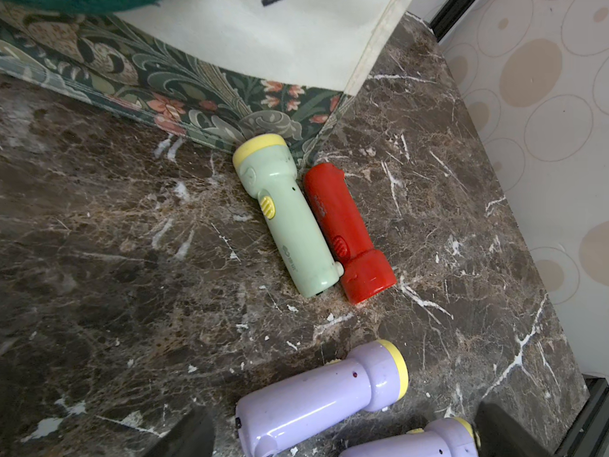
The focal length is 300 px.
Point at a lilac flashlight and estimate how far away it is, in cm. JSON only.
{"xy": [283, 413], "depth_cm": 17.9}
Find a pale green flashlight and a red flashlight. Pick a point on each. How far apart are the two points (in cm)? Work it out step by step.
Pale green flashlight: at (265, 167), depth ≈ 22.4 cm
Red flashlight: at (369, 274), depth ≈ 24.5 cm
Difference across the image ≈ 11.0 cm
Depth difference = 24.5 - 22.4 = 2.1 cm
Distance = sqrt(difference across the image^2 + depth difference^2) = sqrt(11.0^2 + 2.1^2) = 11.2 cm
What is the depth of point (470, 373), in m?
0.333
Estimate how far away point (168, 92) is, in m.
0.207
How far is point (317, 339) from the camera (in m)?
0.245
